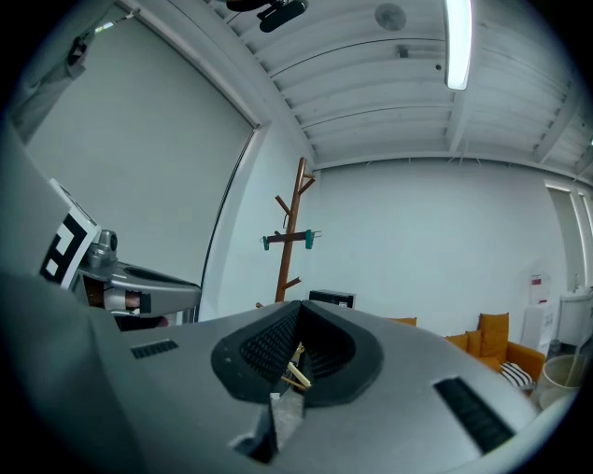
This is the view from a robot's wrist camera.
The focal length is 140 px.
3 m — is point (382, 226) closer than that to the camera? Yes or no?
Yes.
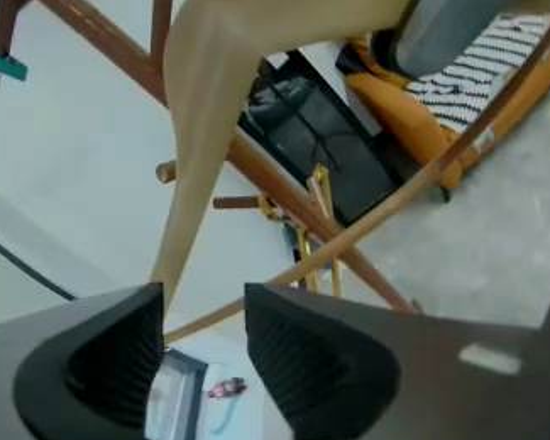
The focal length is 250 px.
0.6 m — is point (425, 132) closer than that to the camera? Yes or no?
No.
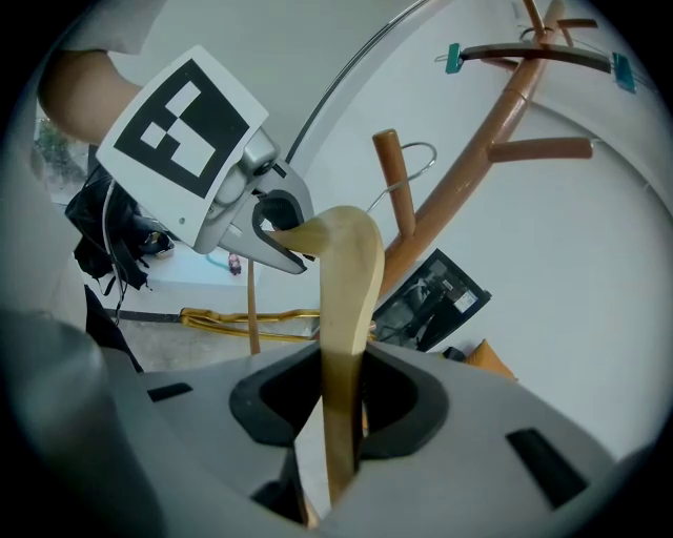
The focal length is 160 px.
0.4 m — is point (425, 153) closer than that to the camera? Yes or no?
No.
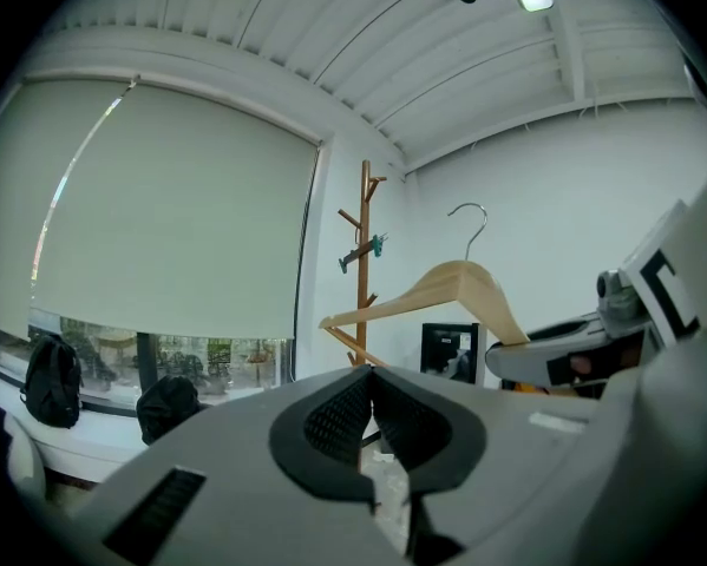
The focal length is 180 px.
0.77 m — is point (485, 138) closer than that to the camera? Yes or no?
No.
